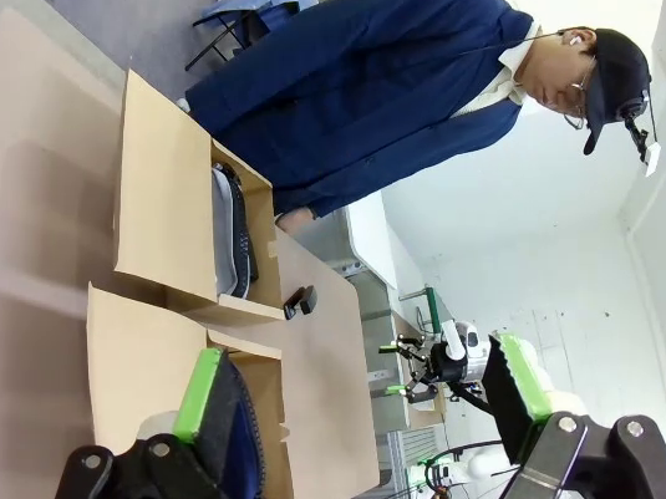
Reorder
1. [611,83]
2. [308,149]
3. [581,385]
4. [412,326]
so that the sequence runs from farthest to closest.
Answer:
[581,385] > [412,326] > [308,149] > [611,83]

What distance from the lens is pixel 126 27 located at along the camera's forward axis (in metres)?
1.69

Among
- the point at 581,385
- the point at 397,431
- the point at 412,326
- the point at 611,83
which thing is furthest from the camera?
the point at 581,385

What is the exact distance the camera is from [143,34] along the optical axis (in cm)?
180.6

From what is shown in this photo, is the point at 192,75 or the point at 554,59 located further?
the point at 192,75

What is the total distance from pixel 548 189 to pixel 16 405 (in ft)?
11.95

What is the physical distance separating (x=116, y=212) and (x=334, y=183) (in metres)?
0.56

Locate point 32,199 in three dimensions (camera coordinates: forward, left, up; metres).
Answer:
(0.400, 0.316, 0.050)

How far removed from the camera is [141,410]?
35.6 cm

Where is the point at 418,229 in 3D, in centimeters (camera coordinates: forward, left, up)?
(371.2, -71.5, 16.4)

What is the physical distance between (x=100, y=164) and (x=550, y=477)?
566mm

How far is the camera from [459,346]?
2.788ft

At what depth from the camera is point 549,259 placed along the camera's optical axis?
3573 millimetres

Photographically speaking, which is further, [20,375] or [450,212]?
[450,212]

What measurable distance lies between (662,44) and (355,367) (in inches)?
128.10

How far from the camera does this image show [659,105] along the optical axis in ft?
8.90

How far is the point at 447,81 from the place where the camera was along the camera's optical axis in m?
0.72

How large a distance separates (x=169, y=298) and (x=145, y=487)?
51.1 cm

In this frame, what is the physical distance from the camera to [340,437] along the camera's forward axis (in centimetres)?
99.4

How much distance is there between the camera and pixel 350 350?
1.19m

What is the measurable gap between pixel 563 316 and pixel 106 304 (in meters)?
3.64

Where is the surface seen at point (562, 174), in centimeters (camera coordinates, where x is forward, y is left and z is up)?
(317.4, -178.3, 57.3)

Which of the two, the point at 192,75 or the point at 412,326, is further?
the point at 412,326
